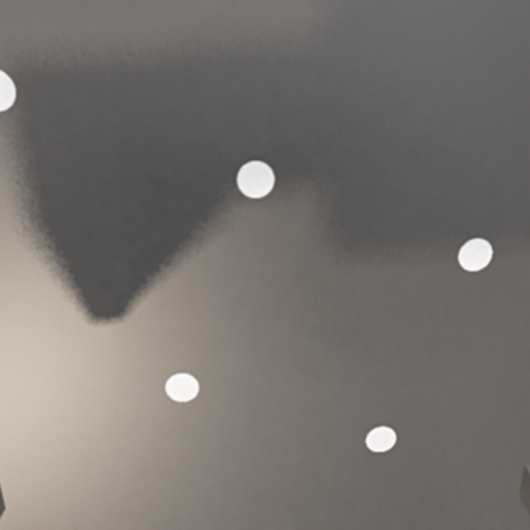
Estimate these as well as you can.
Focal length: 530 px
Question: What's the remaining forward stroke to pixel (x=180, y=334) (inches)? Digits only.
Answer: 1.3

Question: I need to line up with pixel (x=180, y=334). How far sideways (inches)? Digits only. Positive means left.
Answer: 0.7

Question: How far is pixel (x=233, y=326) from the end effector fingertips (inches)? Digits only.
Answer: 1.5

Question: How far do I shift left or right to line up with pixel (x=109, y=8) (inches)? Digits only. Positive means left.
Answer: 1.1

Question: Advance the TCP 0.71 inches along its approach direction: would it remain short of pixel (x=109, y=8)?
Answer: yes

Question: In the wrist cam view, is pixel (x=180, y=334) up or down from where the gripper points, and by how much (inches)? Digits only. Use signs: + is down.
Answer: -0.5

